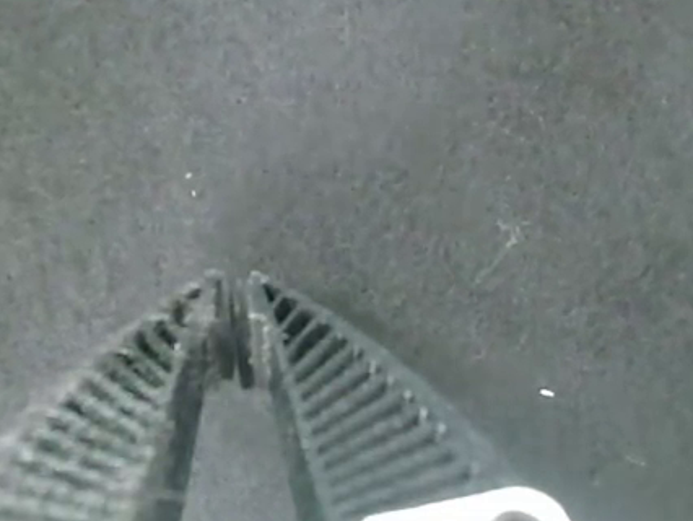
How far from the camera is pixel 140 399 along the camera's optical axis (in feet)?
0.319

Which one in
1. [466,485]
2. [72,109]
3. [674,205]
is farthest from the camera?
[674,205]

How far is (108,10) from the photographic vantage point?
121mm

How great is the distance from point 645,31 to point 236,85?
75mm

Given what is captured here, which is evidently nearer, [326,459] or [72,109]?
[326,459]

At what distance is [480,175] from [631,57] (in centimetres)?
3.5

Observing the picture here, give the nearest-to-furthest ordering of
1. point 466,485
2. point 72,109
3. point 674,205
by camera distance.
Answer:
point 466,485 → point 72,109 → point 674,205

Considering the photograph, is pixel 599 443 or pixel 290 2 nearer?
pixel 290 2

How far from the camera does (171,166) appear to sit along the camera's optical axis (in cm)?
12.6

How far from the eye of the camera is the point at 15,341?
0.126 m

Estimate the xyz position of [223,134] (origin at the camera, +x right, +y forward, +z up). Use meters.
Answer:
(-0.021, 0.127, 0.022)

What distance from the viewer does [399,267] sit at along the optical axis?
0.445 ft

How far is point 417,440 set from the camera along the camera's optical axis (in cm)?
9.4

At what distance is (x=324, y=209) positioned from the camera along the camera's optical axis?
13.2 centimetres

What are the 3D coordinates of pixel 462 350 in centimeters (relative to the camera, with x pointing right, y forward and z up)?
(2.1, 14.0, -1.6)

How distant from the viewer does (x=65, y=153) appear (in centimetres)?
12.3

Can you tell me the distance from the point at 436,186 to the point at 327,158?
0.021 metres

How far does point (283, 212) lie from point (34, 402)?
5.4 cm

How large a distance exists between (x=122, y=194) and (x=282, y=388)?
0.047 metres

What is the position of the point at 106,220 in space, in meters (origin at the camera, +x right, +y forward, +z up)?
(-0.042, 0.126, 0.007)

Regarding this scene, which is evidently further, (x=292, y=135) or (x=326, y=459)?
(x=292, y=135)

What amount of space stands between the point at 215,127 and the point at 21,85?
33 millimetres

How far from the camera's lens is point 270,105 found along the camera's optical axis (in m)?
0.128
